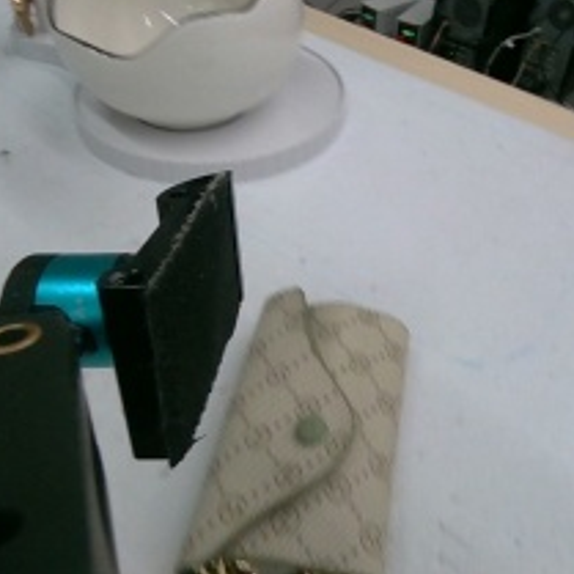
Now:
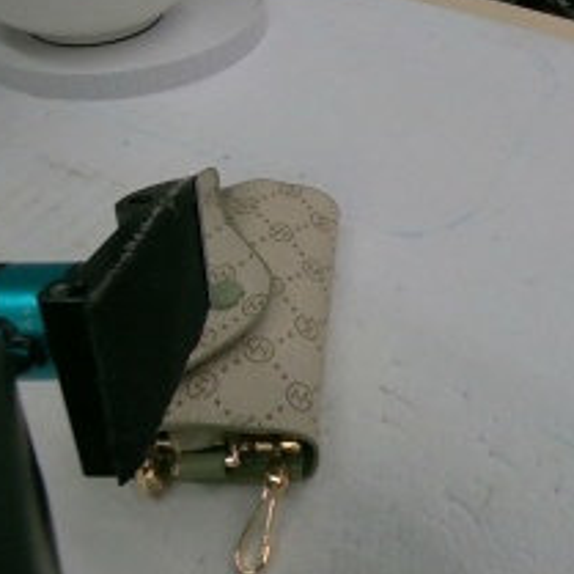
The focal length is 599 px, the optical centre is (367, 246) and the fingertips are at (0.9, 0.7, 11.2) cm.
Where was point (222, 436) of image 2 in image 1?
[300, 570]
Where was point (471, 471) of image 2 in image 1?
out of view
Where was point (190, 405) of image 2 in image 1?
[275, 540]
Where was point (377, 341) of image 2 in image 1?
[437, 474]
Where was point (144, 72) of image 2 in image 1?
[233, 163]
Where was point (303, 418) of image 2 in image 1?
[373, 561]
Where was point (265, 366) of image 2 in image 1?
[342, 506]
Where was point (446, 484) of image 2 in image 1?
out of view
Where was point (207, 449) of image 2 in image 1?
out of view
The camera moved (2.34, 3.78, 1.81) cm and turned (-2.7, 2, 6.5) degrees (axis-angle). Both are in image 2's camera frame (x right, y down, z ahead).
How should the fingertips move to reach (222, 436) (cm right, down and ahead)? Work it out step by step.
Same point in image 1: (300, 570)
Lens distortion: small
Corrected for the turn = (300, 570) rotated by (2.7, -2, -6.5) degrees = (316, 542)
Parallax in y = 542 - 436 = 106 px
Pixels from centre = 542 - 246 = 296 px
Depth = (focal length × move down - pixels from centre × move ahead) / parallax = (599 × 3.78 - 296 × 1.81) / 106 = (2264.22 - 535.76) / 106 = 1728.46 / 106 = 16.3 cm
Right of the camera = (x - centre x) × depth / focal length = (222 - 367) × 16.3 / 599 = -3.9 cm
Down from the camera = (y - centre y) × depth / focal length = (436 - 246) × 16.3 / 599 = 5.2 cm
From the fingertips = (right, down, depth) - fingertips = (-3.9, 5.2, 16.3) - (0.9, 0.7, 11.2) = (-4.8, 4.5, 5.1) cm
Would the fingertips close on that exact spot? no
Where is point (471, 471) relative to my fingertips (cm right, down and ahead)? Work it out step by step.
Same point in image 1: out of view, so can't triangulate
Depth by eye ≈ 17.4 cm
Right of the camera = (x - centre x) × depth / focal length = (471 - 367) × 17.4 / 599 = 3.0 cm
Down from the camera = (y - centre y) × depth / focal length = (471 - 246) × 17.4 / 599 = 6.5 cm
From the fingertips = (right, down, depth) - fingertips = (3.0, 6.5, 17.4) - (0.9, 0.7, 11.2) = (2.1, 5.8, 6.2) cm
Would the fingertips close on that exact spot? no
